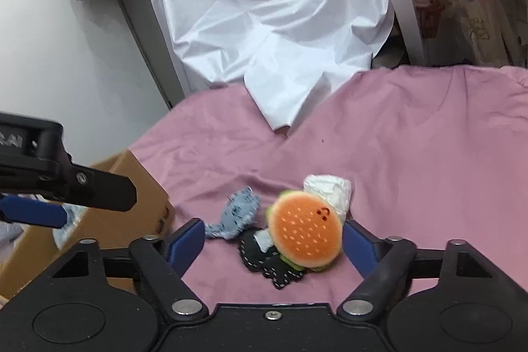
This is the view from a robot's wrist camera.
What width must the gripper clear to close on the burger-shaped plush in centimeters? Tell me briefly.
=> About 5.8 cm.
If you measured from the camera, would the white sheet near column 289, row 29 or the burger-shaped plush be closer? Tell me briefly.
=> I'd say the burger-shaped plush.
